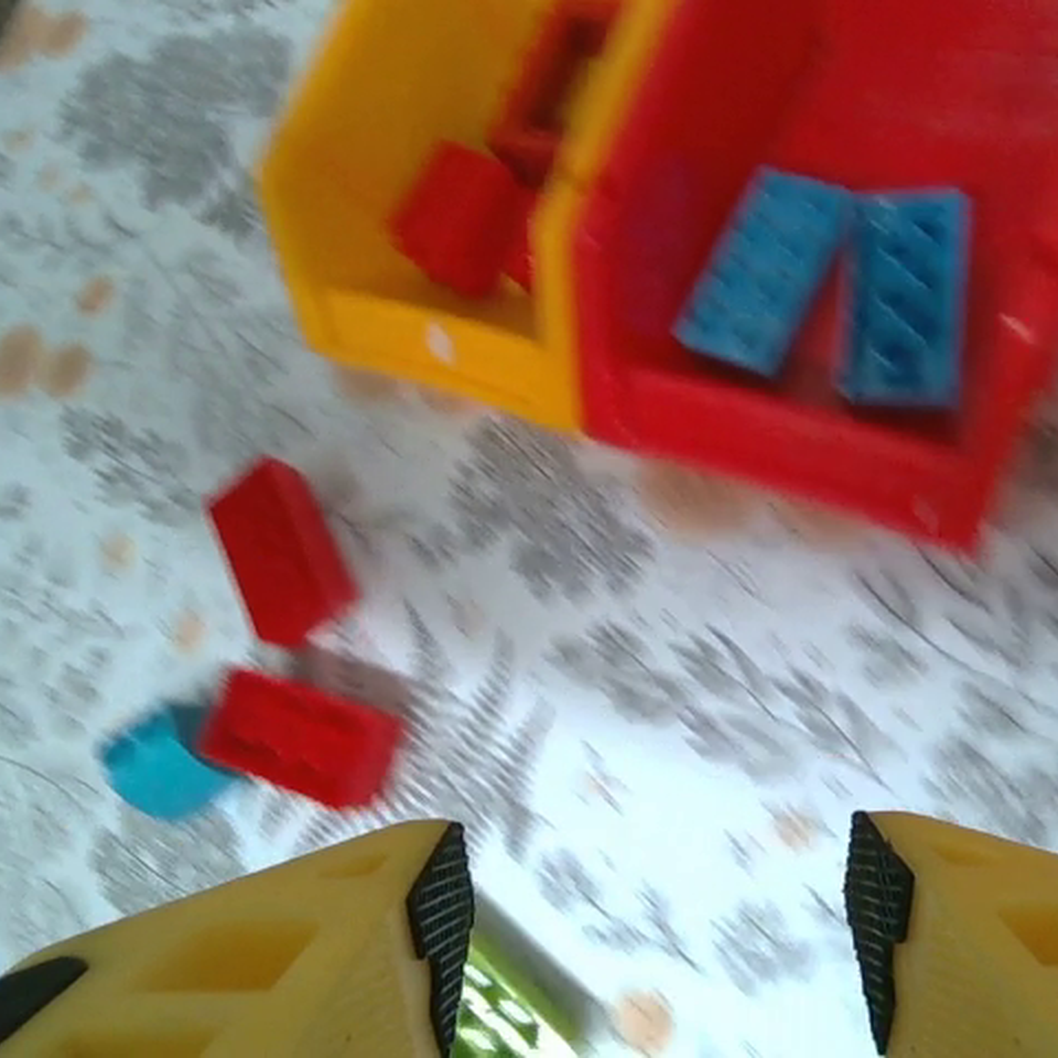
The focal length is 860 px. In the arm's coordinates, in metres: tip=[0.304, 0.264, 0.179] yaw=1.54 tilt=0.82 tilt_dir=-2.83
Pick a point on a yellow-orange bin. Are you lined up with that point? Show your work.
Yellow-orange bin: at (408, 76)
Going straight down, the gripper lands at: (850, 827)
Gap right in the image ≈ -0.120 m
Gap up in the image ≈ 0.248 m
Image right, in the arm's axes = (cos(yaw), sin(yaw)) = (cos(1.54), sin(1.54)) = (0.031, 1.000)
Image up, in the arm's axes = (-sin(yaw), cos(yaw)) = (-1.000, 0.031)
Move = gap right × image right + gap up × image up = -0.120 × (0.031, 1.000) + 0.248 × (-1.000, 0.031) = (-0.252, -0.112) m
Target = tip + move = (0.304, 0.264) + (-0.252, -0.112) = (0.052, 0.152) m
Length of the move = √((-0.252)² + (-0.112)²) = 0.276 m
Lined up (within 0.02 m)? 0.276 ≥ 0.02, so no
